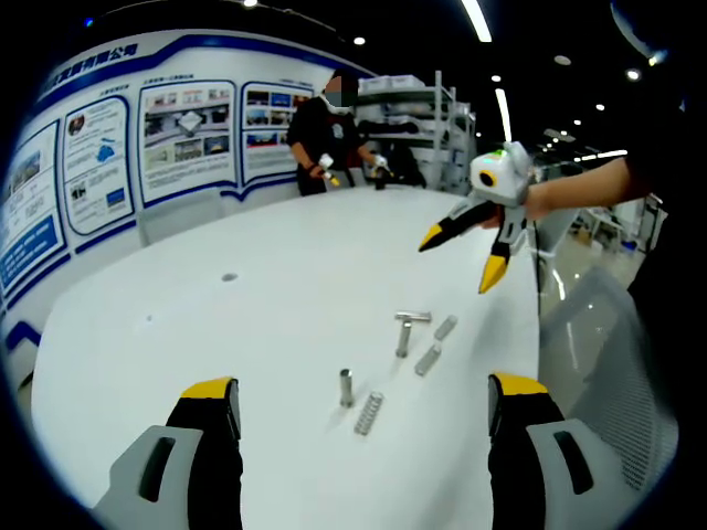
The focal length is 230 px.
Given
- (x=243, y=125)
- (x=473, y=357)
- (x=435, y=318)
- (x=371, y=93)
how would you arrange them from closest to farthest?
(x=473, y=357) → (x=435, y=318) → (x=243, y=125) → (x=371, y=93)

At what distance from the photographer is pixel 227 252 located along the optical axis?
0.594m

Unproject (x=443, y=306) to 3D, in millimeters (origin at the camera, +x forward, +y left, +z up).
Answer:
(402, -152, -65)

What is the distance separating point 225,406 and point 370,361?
0.243m

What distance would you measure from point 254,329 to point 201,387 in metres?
0.278

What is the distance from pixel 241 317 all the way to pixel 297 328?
107 mm

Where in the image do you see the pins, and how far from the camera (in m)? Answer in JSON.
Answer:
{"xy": [345, 387], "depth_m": 0.214}

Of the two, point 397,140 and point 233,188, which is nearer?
point 233,188

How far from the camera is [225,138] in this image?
1.683 metres

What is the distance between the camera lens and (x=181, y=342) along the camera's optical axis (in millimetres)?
285

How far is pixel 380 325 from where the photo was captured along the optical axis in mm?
359

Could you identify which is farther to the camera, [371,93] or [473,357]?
[371,93]

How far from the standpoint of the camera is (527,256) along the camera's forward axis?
621 mm

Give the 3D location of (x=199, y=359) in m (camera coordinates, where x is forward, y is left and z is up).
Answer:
(0.265, 0.234, -0.129)

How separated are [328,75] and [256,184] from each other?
1.789m

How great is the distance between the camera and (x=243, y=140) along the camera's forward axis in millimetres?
1844

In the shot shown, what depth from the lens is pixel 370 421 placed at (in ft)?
0.697

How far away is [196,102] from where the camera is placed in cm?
126.0
